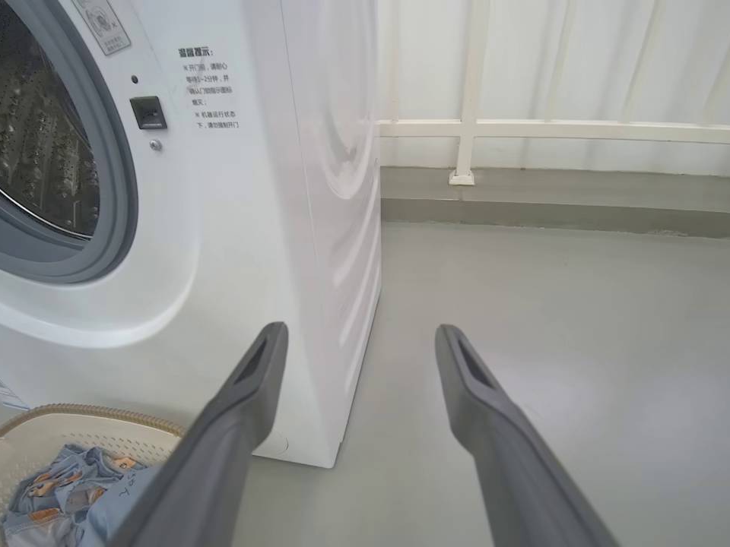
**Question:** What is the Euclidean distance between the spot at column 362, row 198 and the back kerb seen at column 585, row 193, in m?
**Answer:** 0.748

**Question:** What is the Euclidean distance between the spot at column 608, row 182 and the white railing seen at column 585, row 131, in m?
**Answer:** 0.180

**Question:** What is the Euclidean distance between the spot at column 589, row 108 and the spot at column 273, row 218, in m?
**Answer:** 1.005

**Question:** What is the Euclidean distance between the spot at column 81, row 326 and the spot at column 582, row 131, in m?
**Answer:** 1.080

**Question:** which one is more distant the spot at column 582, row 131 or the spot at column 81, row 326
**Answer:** spot at column 582, row 131

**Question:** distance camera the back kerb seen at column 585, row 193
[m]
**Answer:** 0.985

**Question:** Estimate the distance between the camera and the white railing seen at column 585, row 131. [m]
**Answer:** 0.937

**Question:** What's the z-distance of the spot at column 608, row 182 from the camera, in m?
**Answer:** 1.032

